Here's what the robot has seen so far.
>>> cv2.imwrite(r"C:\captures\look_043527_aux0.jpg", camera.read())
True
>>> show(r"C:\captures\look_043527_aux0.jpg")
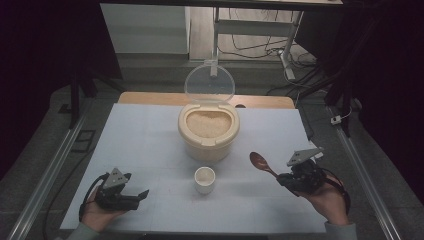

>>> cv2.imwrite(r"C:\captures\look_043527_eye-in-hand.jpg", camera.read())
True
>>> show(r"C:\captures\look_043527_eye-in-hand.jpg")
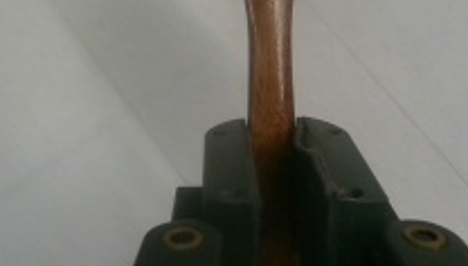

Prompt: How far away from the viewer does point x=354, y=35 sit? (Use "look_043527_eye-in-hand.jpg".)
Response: 21.7 centimeters

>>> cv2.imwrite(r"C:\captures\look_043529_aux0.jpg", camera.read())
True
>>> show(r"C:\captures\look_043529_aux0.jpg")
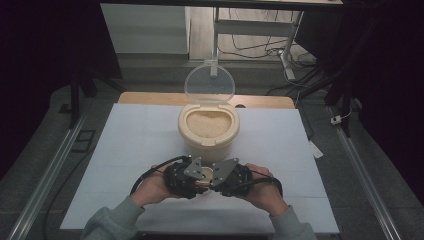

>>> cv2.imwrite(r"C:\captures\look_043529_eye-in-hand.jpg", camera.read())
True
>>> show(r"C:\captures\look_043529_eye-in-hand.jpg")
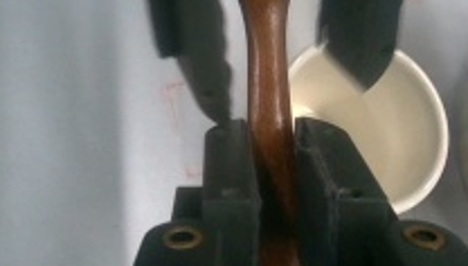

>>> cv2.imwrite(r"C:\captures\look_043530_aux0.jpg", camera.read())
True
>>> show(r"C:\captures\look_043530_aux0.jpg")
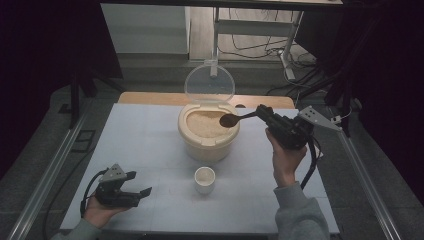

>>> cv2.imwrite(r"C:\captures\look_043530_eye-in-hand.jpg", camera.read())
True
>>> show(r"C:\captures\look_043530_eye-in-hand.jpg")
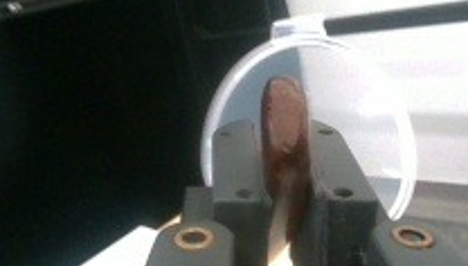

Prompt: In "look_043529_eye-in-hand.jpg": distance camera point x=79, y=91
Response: 21.5 centimeters

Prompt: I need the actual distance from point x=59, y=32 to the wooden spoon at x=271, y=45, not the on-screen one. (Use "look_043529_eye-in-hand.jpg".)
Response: 15.0 centimeters

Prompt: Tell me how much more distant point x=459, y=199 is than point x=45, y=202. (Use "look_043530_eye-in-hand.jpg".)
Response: 48.6 centimeters

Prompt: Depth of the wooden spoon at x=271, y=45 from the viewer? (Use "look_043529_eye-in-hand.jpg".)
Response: 10.2 centimeters

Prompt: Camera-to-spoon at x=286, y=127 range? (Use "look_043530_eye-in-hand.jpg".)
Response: 9.1 centimeters

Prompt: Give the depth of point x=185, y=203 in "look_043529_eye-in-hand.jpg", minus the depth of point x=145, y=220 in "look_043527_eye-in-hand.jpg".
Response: -11.1 centimeters

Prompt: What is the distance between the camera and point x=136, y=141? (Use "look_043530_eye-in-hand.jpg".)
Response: 151.3 centimeters

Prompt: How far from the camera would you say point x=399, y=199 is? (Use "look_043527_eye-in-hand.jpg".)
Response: 20.2 centimeters

